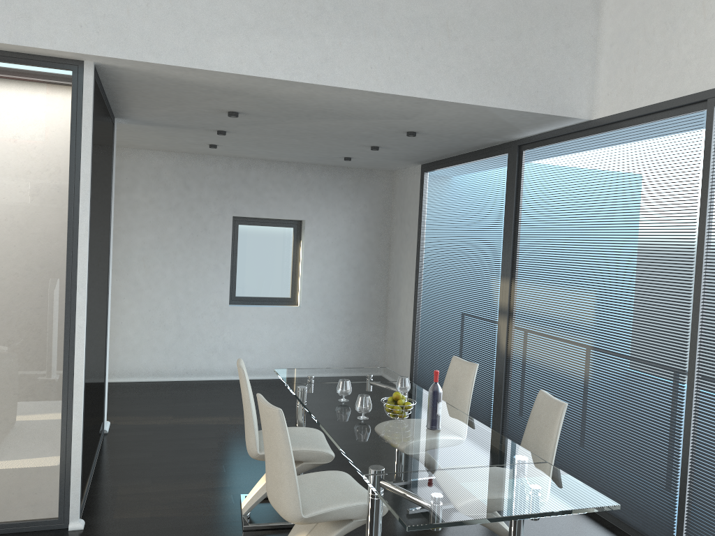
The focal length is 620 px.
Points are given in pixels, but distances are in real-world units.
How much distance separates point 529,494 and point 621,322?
6.12 feet

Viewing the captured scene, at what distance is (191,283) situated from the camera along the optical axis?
24.2 ft

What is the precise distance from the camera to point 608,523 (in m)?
4.06

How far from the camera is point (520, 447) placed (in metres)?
3.20

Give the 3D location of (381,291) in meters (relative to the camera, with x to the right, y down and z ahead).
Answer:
(0.32, 0.31, 8.13)

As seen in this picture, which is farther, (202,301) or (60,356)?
(202,301)

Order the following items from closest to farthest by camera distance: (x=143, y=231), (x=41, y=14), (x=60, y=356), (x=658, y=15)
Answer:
(x=41, y=14) < (x=60, y=356) < (x=658, y=15) < (x=143, y=231)

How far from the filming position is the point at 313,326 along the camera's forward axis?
7.88m

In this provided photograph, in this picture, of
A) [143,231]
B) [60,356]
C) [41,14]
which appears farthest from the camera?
[143,231]

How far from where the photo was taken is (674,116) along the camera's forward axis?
12.2 ft

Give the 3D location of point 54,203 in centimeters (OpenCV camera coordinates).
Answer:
(-171, -37, 350)

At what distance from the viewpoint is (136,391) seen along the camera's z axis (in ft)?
22.2

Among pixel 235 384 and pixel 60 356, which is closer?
pixel 60 356

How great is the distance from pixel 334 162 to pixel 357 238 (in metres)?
1.09

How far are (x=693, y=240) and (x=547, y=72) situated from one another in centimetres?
151

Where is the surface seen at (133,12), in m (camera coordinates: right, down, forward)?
(-1.24, -1.42, 3.43)

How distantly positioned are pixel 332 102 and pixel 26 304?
229 centimetres

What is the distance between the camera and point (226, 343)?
7551mm

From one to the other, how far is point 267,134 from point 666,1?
10.9 feet

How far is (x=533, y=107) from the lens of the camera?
4236 millimetres

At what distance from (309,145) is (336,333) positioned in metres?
2.73

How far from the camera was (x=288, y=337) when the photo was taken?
7.78m

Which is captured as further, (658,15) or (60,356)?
(658,15)
